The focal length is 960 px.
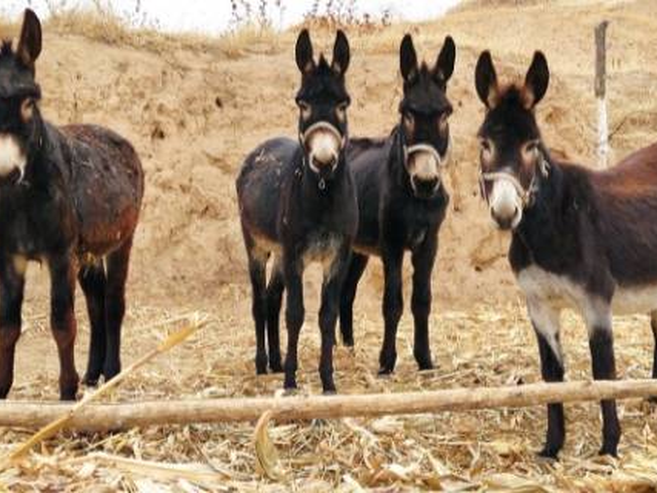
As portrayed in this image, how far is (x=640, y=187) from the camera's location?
488 centimetres

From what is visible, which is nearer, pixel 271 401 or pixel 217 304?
pixel 271 401

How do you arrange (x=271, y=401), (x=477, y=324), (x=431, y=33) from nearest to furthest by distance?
(x=271, y=401), (x=477, y=324), (x=431, y=33)

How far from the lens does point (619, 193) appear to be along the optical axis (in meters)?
4.73

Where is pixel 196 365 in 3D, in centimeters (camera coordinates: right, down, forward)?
(-95, 86, 697)

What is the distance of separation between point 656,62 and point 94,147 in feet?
68.8

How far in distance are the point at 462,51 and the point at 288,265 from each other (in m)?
6.74

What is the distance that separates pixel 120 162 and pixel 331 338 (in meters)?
1.81

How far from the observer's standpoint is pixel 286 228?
5.59 metres

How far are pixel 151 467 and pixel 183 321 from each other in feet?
17.5

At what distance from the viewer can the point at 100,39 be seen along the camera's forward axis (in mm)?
10860

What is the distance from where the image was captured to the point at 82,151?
5.47 metres

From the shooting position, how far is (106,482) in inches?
141

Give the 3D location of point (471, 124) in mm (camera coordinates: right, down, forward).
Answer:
(1633, -1395, 10945)

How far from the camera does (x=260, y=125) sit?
10.6m

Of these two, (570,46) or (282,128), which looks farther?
(570,46)

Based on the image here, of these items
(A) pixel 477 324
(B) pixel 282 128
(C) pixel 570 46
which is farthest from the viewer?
(C) pixel 570 46

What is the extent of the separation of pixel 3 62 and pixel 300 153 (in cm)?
181

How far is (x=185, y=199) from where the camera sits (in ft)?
33.5

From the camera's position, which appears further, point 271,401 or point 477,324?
point 477,324

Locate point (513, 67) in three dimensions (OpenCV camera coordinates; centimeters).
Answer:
(223, -216, 1155)

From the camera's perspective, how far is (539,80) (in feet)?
13.8

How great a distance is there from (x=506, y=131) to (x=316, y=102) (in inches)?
54.0
